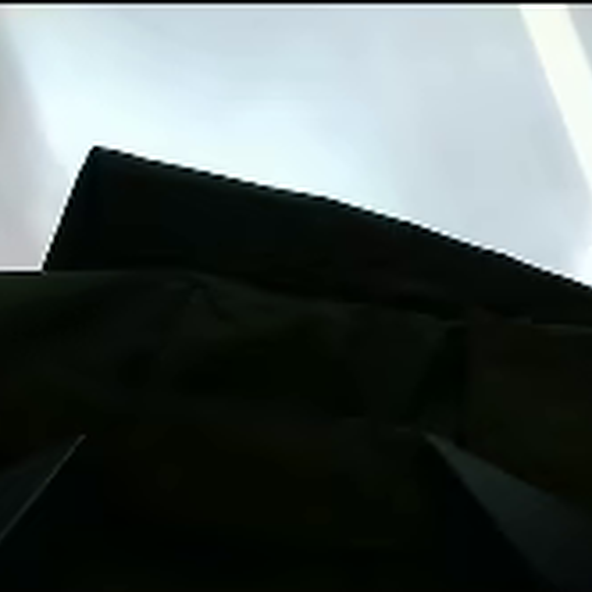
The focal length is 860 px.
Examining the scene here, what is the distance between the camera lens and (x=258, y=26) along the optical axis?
44.7 centimetres

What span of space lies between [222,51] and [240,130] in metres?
0.043

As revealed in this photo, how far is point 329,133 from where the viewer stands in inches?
17.46

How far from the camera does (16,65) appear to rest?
0.405 metres

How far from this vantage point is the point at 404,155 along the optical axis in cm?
45.3

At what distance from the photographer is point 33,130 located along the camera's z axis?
40.1 centimetres

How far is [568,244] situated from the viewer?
470 millimetres

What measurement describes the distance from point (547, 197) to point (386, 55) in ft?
0.379

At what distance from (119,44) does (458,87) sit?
0.595ft

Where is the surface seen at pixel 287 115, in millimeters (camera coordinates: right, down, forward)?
(-5, -92, 439)

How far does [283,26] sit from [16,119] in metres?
0.147

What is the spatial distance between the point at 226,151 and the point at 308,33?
0.277 feet

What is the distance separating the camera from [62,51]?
1.357 ft

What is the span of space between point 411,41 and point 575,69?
0.323ft

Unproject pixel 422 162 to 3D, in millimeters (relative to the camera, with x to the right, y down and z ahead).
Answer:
(66, -70, 455)

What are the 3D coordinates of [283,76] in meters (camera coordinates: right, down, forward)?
(-0.007, -0.113, 0.444)

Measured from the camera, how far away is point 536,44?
492 mm

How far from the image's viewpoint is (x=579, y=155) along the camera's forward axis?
48.3 cm
